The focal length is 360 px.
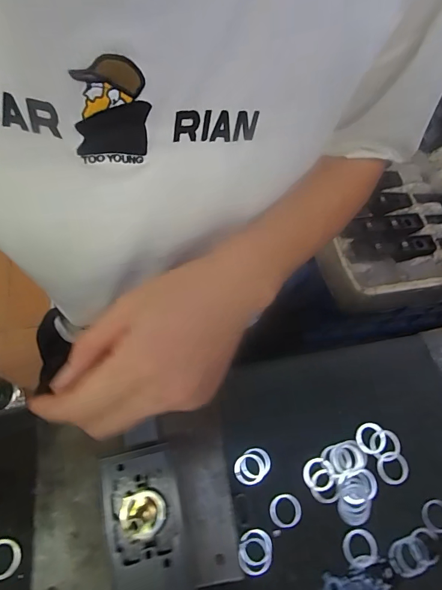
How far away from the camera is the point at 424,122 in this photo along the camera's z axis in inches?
11.82

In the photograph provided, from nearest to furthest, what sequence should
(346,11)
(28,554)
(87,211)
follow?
(346,11), (87,211), (28,554)

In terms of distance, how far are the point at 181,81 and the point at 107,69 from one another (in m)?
0.038

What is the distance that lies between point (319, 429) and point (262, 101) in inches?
10.73

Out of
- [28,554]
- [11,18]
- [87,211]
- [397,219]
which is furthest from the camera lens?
[397,219]

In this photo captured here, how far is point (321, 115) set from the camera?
0.248 meters

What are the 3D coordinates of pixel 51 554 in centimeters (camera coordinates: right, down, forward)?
(-12.2, 18.6, 25.5)

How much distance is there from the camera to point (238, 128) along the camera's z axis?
8.65 inches

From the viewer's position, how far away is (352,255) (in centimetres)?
57.4

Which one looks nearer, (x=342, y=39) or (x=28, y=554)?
(x=342, y=39)

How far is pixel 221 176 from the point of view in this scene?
24.7 cm

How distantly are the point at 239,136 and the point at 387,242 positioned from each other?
1.504 ft

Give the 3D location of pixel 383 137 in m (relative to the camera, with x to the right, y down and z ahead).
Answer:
(0.147, -0.143, 0.322)

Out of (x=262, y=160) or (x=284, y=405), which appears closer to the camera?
(x=262, y=160)

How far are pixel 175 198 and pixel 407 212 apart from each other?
0.529m

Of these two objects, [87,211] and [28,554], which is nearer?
[87,211]

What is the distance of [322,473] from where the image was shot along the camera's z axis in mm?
309

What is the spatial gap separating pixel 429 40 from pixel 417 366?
27.1 cm

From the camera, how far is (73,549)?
0.257m

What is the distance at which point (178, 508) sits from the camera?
9.08 inches

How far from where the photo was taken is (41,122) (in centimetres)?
18.9

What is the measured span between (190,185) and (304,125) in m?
0.089

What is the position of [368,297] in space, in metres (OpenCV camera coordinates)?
(0.226, 0.004, 0.546)
